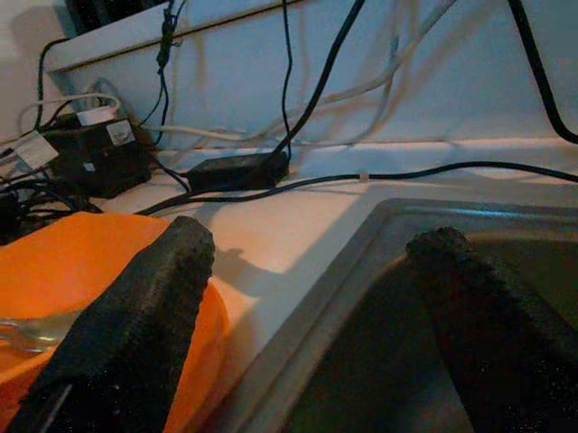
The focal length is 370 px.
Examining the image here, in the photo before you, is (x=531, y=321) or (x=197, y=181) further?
(x=197, y=181)

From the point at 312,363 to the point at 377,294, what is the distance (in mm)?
77

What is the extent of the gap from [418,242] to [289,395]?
0.425ft

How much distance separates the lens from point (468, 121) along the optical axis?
13.50 inches

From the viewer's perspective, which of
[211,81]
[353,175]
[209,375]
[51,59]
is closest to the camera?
[209,375]

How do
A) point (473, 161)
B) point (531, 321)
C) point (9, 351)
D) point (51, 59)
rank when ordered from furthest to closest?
point (51, 59) > point (473, 161) > point (9, 351) > point (531, 321)

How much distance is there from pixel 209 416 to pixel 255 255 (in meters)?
0.151

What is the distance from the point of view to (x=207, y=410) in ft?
0.569

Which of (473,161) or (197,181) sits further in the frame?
(197,181)

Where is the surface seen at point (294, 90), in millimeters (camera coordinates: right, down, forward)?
(8, -138, 411)

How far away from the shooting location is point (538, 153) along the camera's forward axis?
0.315 metres

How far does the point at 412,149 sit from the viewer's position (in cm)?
38.0

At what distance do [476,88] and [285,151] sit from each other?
0.718 ft

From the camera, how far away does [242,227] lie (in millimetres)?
371

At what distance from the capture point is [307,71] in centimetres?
39.0

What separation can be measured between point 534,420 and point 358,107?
362mm

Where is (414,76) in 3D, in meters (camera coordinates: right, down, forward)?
(0.121, -0.129, 0.343)

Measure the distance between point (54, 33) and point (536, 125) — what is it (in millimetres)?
775

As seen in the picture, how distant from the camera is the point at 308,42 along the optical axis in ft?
1.226

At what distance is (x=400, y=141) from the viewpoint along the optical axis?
38.8cm

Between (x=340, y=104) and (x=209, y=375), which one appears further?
(x=340, y=104)

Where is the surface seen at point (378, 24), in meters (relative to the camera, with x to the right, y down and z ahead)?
(0.084, -0.173, 0.332)

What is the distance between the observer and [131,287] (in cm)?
6.9
